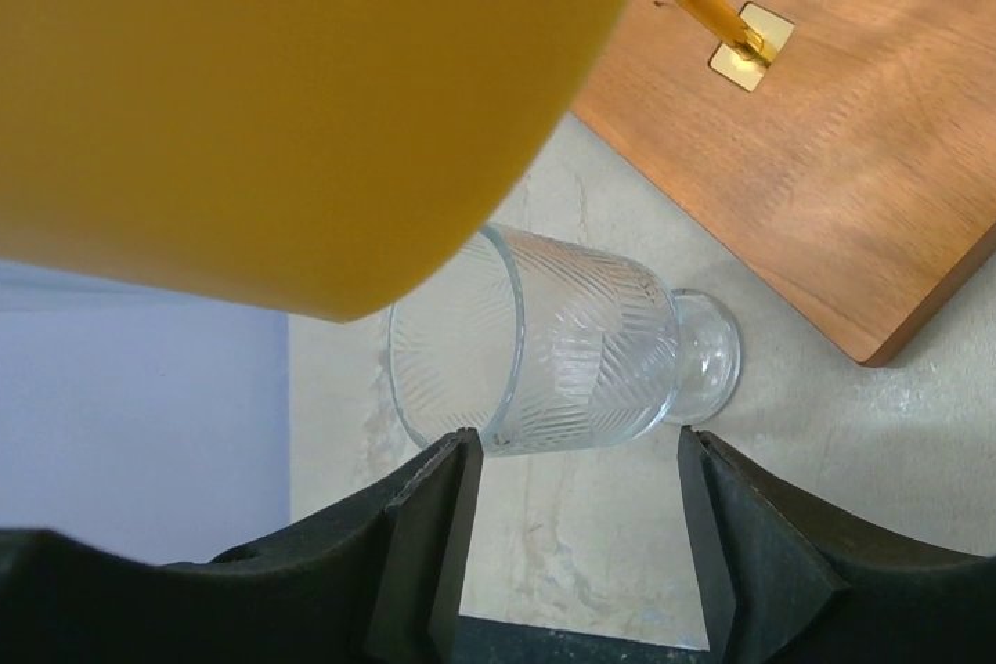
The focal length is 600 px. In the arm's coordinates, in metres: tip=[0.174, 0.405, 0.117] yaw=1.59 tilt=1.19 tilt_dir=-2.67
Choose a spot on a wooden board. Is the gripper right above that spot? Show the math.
Wooden board: at (863, 172)
Where the gripper would land: (785, 446)
Error right in the picture ≈ 0.043 m
Error up in the picture ≈ 0.083 m
Picture right, in the arm's axes = (cos(yaw), sin(yaw)) = (cos(1.59), sin(1.59)) = (-0.019, 1.000)
Picture up, in the arm's axes = (-sin(yaw), cos(yaw)) = (-1.000, -0.019)
Move = error right × picture right + error up × picture up = 0.043 × (-0.019, 1.000) + 0.083 × (-1.000, -0.019) = (-0.084, 0.041) m
Target = tip + move = (0.174, 0.405) + (-0.084, 0.041) = (0.090, 0.446) m
Distance to move = √((-0.084)² + 0.041²) = 0.093 m
Lined up (within 0.02 m)? 0.093 ≥ 0.02, so no
